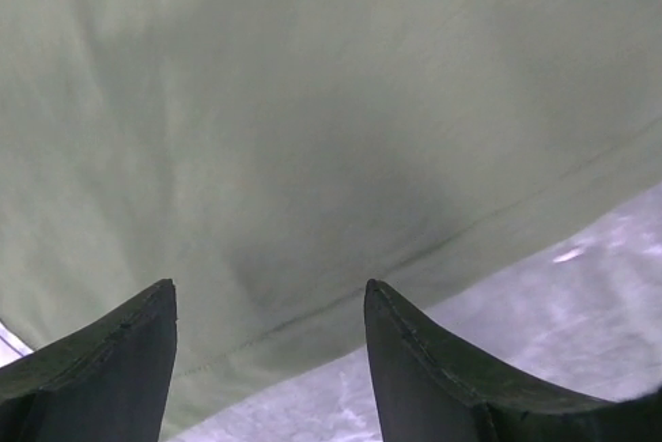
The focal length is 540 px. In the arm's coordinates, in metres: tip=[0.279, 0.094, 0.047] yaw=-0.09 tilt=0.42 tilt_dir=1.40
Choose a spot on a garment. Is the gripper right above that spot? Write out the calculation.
Garment: at (272, 105)
Spot straight below the gripper: (269, 234)
Error right in the picture ≈ 0.002 m
Error up in the picture ≈ 0.044 m
Picture right, in the arm's axes = (cos(yaw), sin(yaw)) = (cos(-0.09), sin(-0.09)) = (0.996, -0.090)
Picture up, in the arm's axes = (-sin(yaw), cos(yaw)) = (0.090, 0.996)
Move = error right · picture right + error up · picture up = 0.002 · (0.996, -0.090) + 0.044 · (0.090, 0.996) = (0.006, 0.044) m
Target = tip + move = (0.279, 0.094) + (0.006, 0.044) = (0.285, 0.138) m
Distance to move = √(0.006² + 0.044²) = 0.044 m
Lined up (within 0.02 m)? 0.044 ≥ 0.02, so no
